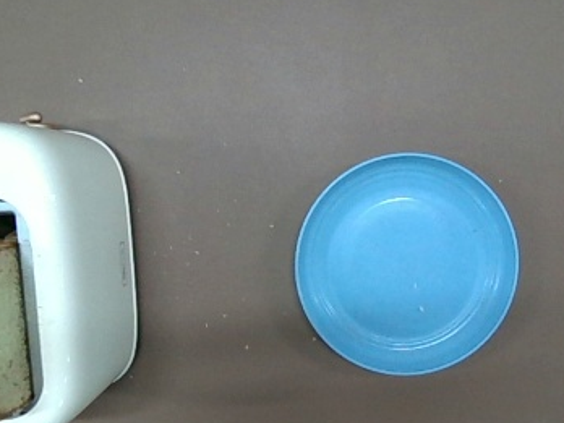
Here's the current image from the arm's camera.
- does pixel column 397, row 357 sit further than 1000 millimeters away from the lens
- no
- How far is pixel column 167, row 256 from me, looking through this camera, in millimeters?
- The camera sees pixel column 167, row 256 at a depth of 582 millimeters.
- Check: pixel column 195, row 420 nearer than 1000 millimeters to camera?
- yes
- Range to pixel column 553, row 331, in millimeters?
- The depth of pixel column 553, row 331 is 572 millimeters.
